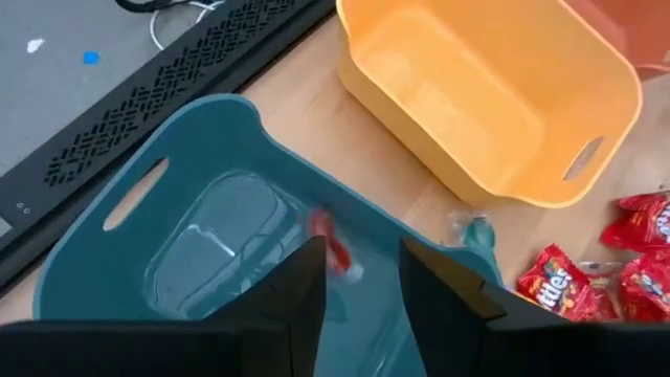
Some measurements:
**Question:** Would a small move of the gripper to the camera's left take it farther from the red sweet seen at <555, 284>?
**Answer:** yes

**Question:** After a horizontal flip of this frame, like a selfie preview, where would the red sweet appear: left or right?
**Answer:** left

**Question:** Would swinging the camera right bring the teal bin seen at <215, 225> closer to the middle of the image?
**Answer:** no

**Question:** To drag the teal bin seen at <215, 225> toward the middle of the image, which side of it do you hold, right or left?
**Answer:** right

